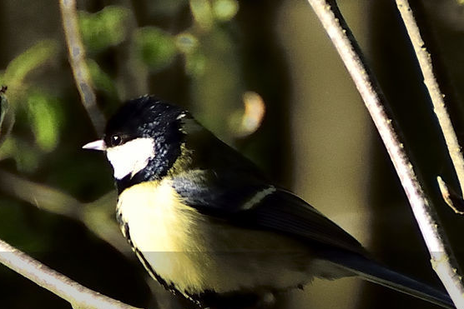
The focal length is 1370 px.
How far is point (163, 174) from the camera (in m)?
0.478
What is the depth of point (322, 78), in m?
0.603
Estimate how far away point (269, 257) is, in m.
0.460
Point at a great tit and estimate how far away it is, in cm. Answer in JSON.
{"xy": [221, 221], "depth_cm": 46.8}
